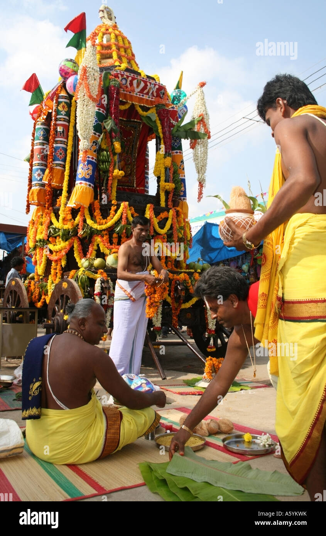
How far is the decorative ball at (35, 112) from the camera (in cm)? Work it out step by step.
Edges: (35, 105), (33, 121)
Real span ~ 32.4 cm
Apparent span = sqrt((35 - 33)**2 + (121 - 105)**2) = 16 px
Focal length ~ 410 px
Depth = focal length * real span / apparent span = 410 * 32.4 / 16 = 830.2 cm
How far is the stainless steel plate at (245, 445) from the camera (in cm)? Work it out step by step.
Edges: (222, 442), (276, 445)
Real span ~ 39.3 cm
Apparent span = sqrt((276 - 222)**2 + (445 - 442)**2) = 54 px
Depth = focal length * real span / apparent span = 410 * 39.3 / 54 = 298.4 cm
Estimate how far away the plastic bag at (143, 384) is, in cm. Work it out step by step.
Edges: (123, 379), (158, 387)
Real span ~ 33.0 cm
Apparent span = sqrt((158 - 123)**2 + (387 - 379)**2) = 36 px
Depth = focal length * real span / apparent span = 410 * 33.0 / 36 = 375.8 cm
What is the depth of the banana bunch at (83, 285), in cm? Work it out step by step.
Edges: (83, 274), (83, 297)
Real span ~ 34.3 cm
Apparent span = 297 - 274 = 23 px
Depth = focal length * real span / apparent span = 410 * 34.3 / 23 = 611.4 cm
